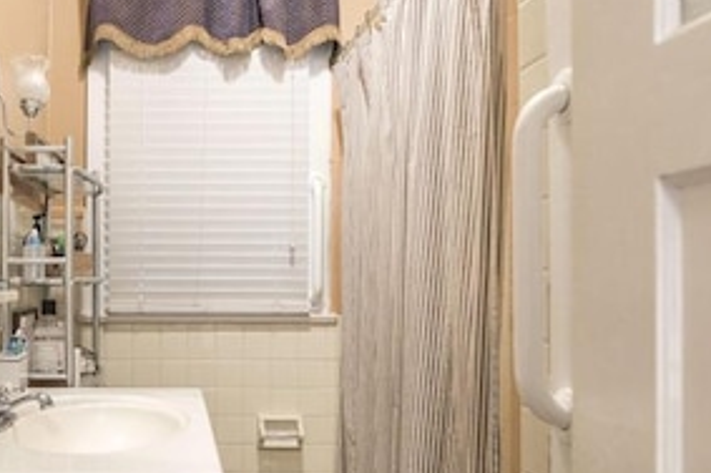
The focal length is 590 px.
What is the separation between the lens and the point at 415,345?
58.5 inches

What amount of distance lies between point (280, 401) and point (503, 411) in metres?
1.22

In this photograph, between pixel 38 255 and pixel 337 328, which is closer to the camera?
pixel 38 255

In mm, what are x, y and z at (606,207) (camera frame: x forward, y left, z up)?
(664, -226, 23)

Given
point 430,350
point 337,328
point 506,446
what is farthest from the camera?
point 337,328

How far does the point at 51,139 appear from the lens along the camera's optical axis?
1992mm

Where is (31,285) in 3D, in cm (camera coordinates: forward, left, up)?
(166, 103, -15)

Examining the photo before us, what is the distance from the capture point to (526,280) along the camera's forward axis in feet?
2.52

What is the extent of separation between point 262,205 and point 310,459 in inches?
38.4

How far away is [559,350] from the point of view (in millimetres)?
847

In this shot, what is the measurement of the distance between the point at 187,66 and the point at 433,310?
1368mm

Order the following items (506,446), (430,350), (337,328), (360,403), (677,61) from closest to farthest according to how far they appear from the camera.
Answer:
(677,61), (506,446), (430,350), (360,403), (337,328)

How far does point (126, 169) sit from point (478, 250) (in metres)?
1.39

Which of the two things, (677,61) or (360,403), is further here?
(360,403)

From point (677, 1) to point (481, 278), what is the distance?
71cm

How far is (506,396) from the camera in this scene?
1.10m

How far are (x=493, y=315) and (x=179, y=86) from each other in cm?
150

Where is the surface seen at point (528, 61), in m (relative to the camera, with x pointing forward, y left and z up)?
(1.01, -0.23, 0.25)

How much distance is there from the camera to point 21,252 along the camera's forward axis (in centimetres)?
154

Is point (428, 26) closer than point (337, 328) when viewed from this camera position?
Yes

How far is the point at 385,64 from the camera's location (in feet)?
5.89

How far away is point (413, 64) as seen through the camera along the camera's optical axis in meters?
1.59

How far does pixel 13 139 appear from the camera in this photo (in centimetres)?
149
